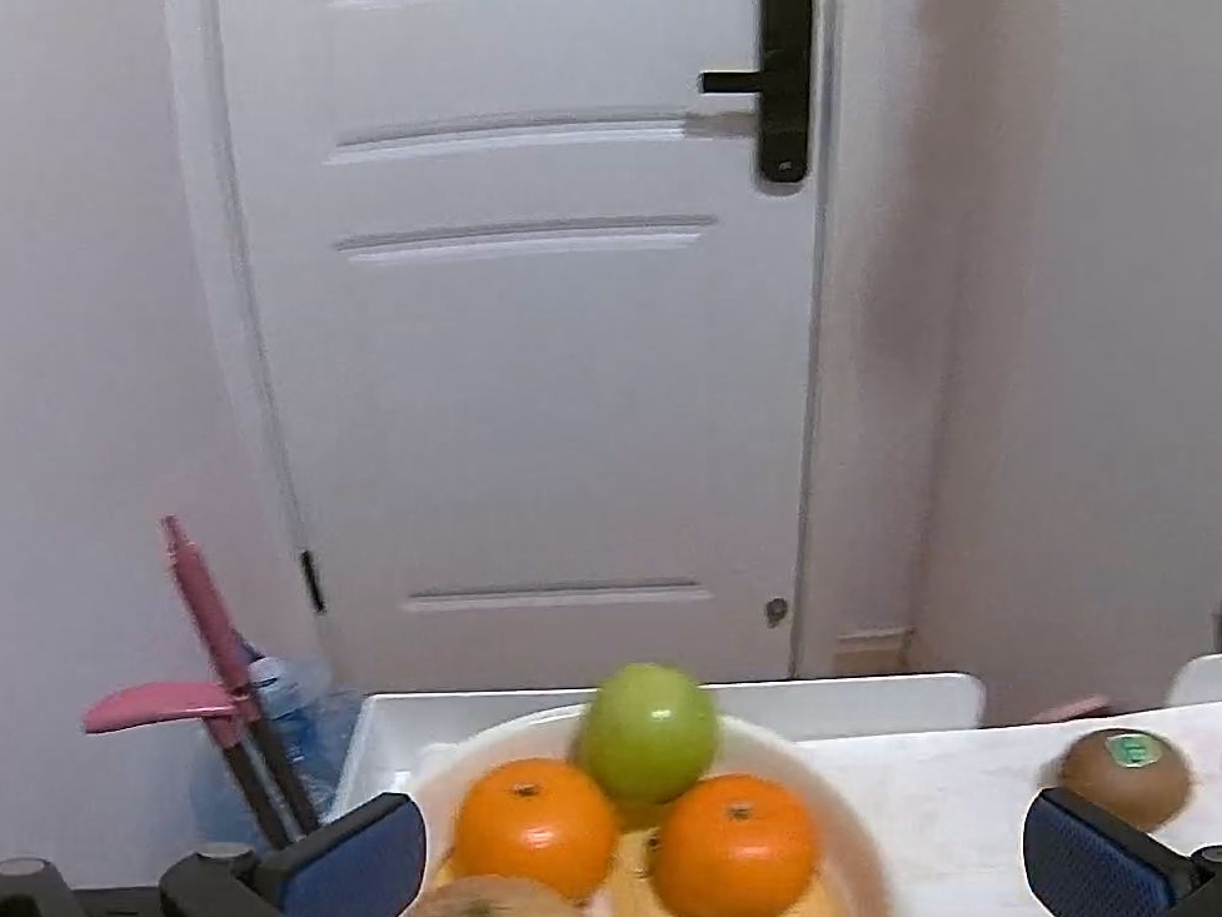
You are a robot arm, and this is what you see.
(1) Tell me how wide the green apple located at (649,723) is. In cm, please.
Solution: 5.1
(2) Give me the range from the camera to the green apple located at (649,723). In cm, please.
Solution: 32.8
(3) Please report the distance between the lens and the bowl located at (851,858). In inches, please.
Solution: 13.0
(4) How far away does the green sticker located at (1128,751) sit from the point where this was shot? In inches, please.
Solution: 14.0
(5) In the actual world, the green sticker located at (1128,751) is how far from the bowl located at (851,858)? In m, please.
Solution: 0.127
